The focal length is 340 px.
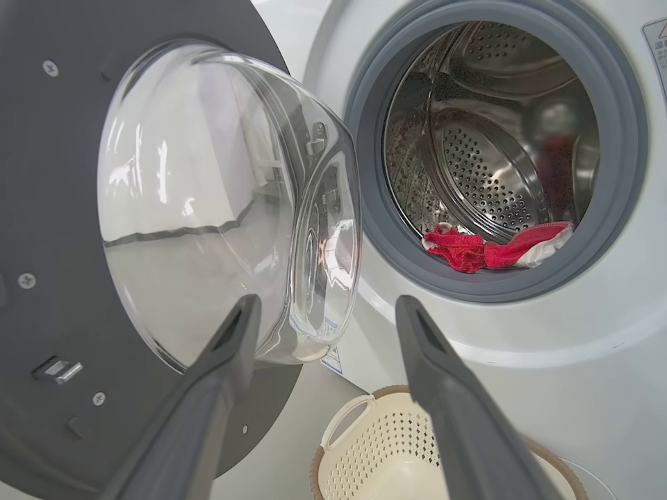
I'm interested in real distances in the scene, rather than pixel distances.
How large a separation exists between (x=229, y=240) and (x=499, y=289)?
1.009 ft

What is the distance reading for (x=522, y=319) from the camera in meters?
0.390

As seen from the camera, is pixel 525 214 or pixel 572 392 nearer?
pixel 572 392

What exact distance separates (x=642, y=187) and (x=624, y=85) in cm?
8.0

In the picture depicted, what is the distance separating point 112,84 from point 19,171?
0.247ft

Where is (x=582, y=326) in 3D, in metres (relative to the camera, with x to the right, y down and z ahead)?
(0.250, 0.077, 0.343)

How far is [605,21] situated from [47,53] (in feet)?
1.166

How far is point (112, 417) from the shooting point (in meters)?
0.174

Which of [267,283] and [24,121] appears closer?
[24,121]

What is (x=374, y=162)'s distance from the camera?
0.518 metres

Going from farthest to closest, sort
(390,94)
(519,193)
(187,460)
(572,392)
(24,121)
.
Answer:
(519,193) → (390,94) → (572,392) → (24,121) → (187,460)

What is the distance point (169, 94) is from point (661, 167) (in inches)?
14.04

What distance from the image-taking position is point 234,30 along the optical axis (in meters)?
0.296

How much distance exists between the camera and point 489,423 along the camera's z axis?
2.46 inches

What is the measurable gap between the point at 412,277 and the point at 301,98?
0.285 meters

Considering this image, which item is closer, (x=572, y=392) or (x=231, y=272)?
(x=231, y=272)

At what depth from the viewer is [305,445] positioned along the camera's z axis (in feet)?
1.966

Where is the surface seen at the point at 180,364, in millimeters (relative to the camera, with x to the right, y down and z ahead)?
(-104, 77, 219)

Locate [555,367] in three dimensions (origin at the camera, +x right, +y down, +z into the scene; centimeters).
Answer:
(23.7, 12.5, 36.2)

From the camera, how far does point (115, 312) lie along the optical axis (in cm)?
18.0

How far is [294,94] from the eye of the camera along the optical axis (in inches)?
11.56

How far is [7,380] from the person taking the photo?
13.0 cm

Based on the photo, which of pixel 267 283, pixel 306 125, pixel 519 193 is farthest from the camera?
pixel 519 193
